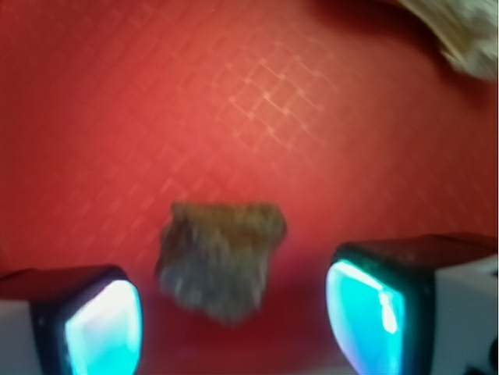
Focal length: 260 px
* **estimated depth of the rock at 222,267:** 80 mm.
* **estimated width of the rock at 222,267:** 37 mm.
